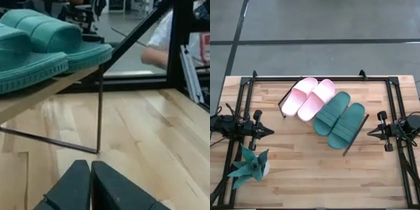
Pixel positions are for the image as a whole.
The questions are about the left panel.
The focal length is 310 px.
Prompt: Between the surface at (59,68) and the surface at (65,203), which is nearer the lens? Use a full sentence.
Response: Of the surface at (65,203) and the surface at (59,68), the camera is closer to the surface at (65,203).

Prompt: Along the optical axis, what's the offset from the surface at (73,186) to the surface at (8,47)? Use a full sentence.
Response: The surface at (8,47) is farther from the camera than the surface at (73,186) by 0.252m.

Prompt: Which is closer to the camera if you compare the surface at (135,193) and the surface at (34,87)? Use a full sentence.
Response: Between the surface at (135,193) and the surface at (34,87), the one more in the foreground is the surface at (135,193).

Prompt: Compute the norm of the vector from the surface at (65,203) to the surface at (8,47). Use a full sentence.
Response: As the crow flies, the surface at (65,203) to the surface at (8,47) is 0.293m.

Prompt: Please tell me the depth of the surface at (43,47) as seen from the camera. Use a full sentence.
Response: The surface at (43,47) sits 0.409m from the camera.

